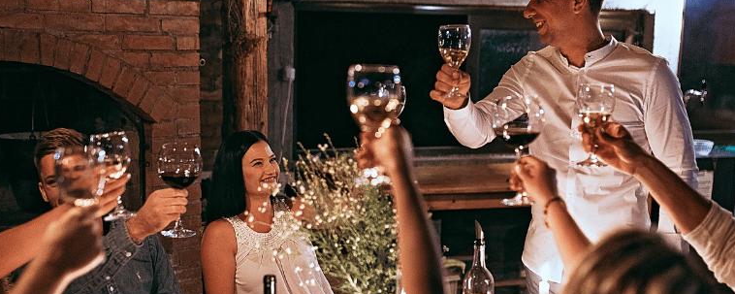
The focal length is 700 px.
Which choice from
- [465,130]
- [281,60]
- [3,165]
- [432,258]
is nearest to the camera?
[432,258]

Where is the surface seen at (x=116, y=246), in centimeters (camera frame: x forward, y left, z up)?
(203, 73, -29)

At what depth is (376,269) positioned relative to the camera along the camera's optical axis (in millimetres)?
1595

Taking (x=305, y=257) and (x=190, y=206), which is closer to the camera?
(x=305, y=257)

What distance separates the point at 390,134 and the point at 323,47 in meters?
3.63

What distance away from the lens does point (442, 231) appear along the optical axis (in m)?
4.78

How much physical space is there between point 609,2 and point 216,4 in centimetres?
284

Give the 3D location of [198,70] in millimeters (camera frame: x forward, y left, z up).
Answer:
(3669, 892, 404)

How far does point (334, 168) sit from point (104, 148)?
628mm

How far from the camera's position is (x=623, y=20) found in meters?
5.29

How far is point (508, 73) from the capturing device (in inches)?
107

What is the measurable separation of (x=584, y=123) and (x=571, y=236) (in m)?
0.41

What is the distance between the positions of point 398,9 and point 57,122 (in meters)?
2.29

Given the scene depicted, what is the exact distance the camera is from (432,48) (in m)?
4.91

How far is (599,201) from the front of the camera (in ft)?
7.93

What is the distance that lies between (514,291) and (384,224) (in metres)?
3.61

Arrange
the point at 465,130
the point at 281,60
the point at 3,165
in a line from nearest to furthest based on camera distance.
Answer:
the point at 465,130, the point at 3,165, the point at 281,60

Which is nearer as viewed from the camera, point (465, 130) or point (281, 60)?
point (465, 130)

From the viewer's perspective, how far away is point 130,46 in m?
3.47

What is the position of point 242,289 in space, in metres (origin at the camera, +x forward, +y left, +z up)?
(2.48, 0.45, -0.51)

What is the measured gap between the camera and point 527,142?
1.86 metres

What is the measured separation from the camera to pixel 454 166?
5063 millimetres

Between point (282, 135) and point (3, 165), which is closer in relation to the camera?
point (3, 165)
